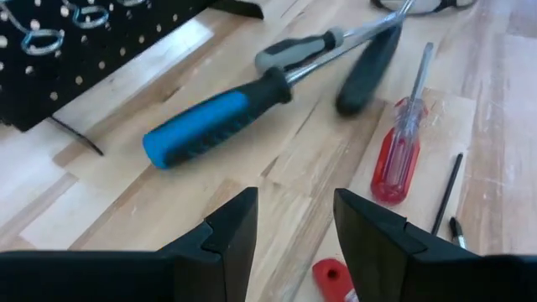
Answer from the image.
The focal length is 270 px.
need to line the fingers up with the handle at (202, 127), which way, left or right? left
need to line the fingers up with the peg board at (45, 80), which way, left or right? left
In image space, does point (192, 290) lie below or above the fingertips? below
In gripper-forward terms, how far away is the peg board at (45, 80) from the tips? about 135 millimeters
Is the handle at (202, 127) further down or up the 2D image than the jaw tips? up
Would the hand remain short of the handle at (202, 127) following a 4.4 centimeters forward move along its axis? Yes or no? yes
